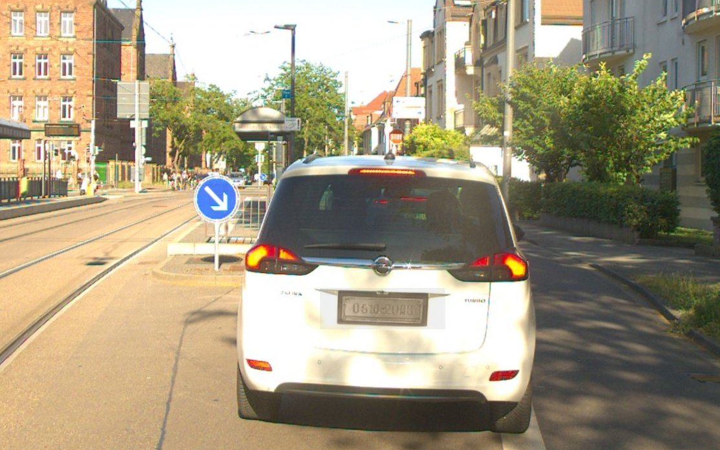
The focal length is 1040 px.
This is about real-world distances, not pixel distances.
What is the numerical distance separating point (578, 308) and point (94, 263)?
28.5 feet

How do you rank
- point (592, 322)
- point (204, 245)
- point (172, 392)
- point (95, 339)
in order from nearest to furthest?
point (172, 392)
point (95, 339)
point (592, 322)
point (204, 245)

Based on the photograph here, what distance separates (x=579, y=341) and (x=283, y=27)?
16.4 m

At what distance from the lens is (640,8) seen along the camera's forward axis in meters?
34.9

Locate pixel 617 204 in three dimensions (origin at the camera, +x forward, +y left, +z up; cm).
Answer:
(2478, -608, 47)

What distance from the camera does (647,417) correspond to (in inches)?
275

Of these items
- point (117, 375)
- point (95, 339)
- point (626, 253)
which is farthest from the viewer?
point (626, 253)

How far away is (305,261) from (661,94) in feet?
80.5

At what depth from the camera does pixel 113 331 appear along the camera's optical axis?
33.3ft

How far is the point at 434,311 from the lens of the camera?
592 cm

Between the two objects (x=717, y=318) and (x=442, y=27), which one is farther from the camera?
(x=442, y=27)

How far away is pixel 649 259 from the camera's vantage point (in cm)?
1892

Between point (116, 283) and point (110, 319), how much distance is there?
3563 mm

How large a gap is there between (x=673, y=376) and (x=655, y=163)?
2716cm

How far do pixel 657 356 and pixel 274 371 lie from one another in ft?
16.1

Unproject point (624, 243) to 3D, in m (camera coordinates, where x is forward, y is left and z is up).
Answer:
(23.65, -5.96, -0.38)

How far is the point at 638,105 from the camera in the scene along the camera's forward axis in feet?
95.1

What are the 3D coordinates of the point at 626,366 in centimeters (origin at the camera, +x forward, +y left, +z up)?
(900, -227, -115)

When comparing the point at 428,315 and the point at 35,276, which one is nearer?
the point at 428,315

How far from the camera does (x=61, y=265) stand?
56.6 ft

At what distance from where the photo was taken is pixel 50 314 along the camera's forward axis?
11405mm

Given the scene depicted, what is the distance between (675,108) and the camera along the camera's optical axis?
29066mm

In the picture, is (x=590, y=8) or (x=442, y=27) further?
(x=442, y=27)
